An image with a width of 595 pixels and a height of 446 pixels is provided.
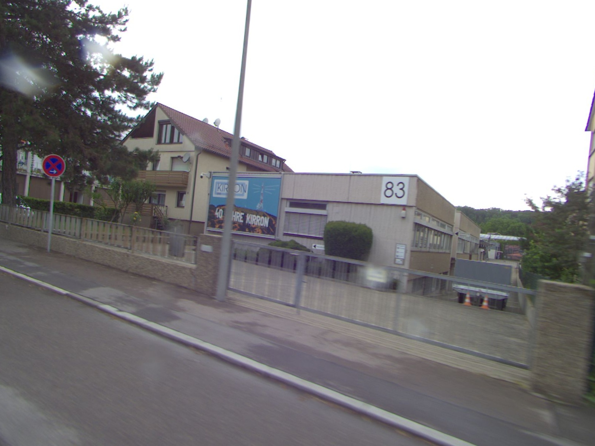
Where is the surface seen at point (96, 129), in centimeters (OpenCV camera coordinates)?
(-769, -342, 1402)

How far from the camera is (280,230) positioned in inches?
776

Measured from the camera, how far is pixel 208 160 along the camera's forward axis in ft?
96.7

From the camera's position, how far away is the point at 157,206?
98.1ft

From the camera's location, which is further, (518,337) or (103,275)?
(518,337)

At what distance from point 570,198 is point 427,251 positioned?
8514 millimetres

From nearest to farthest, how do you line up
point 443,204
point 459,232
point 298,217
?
point 298,217 < point 443,204 < point 459,232

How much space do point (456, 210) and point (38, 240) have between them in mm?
25079

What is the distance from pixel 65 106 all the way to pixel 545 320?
17982 millimetres

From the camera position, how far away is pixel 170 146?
29.6m

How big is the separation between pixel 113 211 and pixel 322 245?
19691 millimetres

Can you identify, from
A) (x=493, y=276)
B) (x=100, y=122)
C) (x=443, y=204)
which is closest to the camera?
(x=100, y=122)

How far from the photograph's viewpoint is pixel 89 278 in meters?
7.32

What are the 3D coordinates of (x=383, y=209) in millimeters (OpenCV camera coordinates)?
(3941, -618, 16987)

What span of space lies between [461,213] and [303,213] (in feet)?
54.3

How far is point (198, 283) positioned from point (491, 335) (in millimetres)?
6286

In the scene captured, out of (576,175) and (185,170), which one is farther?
(185,170)

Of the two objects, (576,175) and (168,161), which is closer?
(576,175)

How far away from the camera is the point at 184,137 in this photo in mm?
28822

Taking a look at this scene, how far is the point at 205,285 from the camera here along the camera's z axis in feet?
23.5

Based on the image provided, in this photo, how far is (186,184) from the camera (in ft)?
92.3

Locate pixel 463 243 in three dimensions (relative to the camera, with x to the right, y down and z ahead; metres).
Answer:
(14.97, 1.83, 33.31)

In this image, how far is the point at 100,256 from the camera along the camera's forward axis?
9090 millimetres
